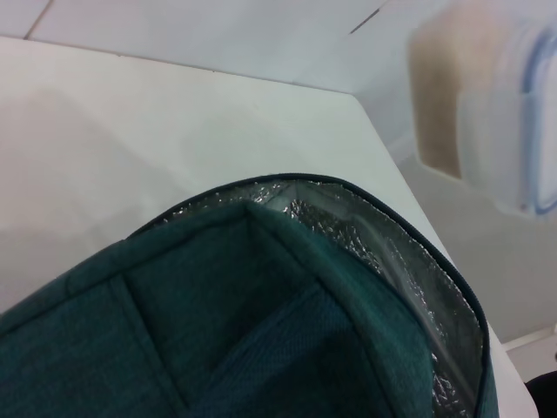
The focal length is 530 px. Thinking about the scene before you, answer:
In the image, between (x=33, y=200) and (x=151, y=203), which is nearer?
(x=33, y=200)

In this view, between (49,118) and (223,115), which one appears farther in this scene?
(223,115)

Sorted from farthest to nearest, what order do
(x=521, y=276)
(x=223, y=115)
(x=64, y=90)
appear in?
(x=521, y=276)
(x=223, y=115)
(x=64, y=90)

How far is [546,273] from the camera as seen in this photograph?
1.468 m

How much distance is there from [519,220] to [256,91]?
1.105 meters

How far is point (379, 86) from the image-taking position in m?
0.906

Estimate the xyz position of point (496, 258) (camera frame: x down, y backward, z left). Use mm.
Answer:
(134, -1525, -637)

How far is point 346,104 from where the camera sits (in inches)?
33.43

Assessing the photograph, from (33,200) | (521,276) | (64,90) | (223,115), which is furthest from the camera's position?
(521,276)

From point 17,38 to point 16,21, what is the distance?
20 mm

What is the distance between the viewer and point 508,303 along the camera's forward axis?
1521 mm

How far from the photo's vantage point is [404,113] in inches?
45.21

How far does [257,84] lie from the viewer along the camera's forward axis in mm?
651

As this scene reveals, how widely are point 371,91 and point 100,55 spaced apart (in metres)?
0.553

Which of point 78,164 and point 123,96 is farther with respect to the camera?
point 123,96

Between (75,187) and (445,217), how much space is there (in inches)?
53.94

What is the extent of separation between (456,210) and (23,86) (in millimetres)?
1377

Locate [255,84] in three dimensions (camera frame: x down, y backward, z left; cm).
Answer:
(-15.4, -64.6, 2.2)

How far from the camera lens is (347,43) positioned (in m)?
0.676

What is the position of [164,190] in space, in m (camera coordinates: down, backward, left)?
(-0.017, -0.434, 0.088)

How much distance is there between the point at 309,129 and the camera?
0.700 meters

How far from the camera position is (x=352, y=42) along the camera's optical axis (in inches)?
26.85

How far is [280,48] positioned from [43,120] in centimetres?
30.6
